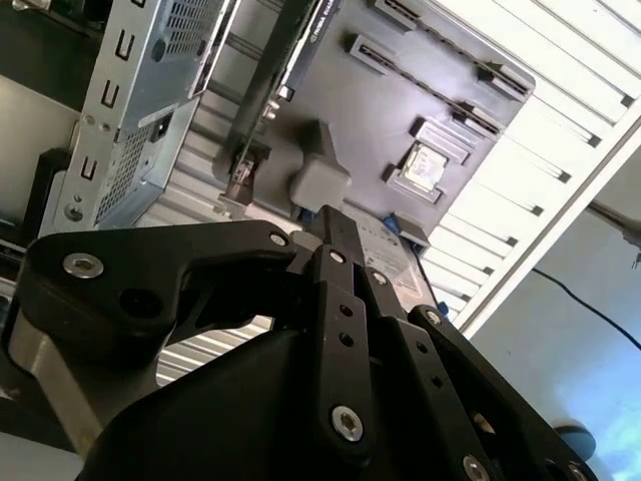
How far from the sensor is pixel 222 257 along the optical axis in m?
0.093

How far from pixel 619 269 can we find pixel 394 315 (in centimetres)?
169.2

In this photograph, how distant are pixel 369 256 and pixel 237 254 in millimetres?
211

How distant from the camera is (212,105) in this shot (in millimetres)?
337

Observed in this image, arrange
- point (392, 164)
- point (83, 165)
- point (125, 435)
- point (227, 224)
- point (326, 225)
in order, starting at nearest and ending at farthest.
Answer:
point (125, 435) < point (227, 224) < point (326, 225) < point (83, 165) < point (392, 164)

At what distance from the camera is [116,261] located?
7.5cm

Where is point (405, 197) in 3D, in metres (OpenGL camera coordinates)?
(0.081, 0.040, -0.375)

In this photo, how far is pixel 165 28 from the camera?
0.174 metres

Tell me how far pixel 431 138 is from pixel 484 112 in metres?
0.050

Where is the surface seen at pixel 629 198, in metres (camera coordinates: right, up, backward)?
(0.989, 0.131, -1.251)

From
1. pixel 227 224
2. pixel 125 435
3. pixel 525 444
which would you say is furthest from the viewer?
pixel 227 224

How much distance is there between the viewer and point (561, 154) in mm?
369

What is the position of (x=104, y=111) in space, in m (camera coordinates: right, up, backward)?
(-0.096, 0.057, -0.174)

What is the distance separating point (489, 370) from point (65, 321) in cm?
9.5

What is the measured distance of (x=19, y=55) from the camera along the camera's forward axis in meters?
0.208

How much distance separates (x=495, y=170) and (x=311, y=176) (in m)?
0.232

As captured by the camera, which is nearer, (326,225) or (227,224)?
(227,224)

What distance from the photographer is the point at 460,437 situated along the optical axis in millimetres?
69

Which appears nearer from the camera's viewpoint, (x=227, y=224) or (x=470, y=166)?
(x=227, y=224)

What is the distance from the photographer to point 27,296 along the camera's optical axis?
66 millimetres

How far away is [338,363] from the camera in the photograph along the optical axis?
7.3cm

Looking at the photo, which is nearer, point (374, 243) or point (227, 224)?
point (227, 224)

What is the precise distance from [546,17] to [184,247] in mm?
360
